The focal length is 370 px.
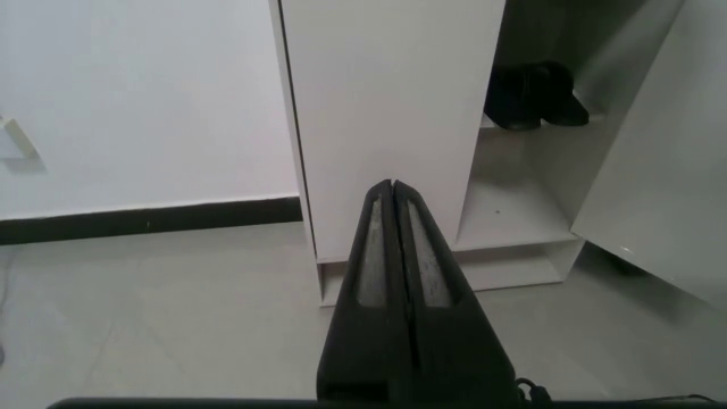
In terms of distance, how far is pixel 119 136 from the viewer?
2.221 ft

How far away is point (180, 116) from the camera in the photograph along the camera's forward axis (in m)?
0.666

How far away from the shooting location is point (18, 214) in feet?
2.481

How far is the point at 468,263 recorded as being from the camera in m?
0.720

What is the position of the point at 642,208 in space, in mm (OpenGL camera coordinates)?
(398, -2, -524)

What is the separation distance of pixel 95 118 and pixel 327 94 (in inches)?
19.69

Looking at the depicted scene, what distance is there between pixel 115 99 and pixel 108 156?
0.401 ft

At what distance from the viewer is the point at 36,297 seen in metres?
0.706

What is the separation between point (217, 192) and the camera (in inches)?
30.48

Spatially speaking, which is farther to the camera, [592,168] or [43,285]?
[43,285]

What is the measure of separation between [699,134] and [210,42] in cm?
68.3

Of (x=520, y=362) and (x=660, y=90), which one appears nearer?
(x=660, y=90)

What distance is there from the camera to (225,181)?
0.761 m

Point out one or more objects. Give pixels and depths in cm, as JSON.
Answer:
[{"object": "black slippers", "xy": [534, 97], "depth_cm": 56.8}]

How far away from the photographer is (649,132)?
0.477m

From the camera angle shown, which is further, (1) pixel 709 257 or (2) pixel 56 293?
(2) pixel 56 293

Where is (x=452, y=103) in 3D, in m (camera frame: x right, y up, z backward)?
(0.105, 0.119, -0.429)

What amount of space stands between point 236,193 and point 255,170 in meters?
0.070
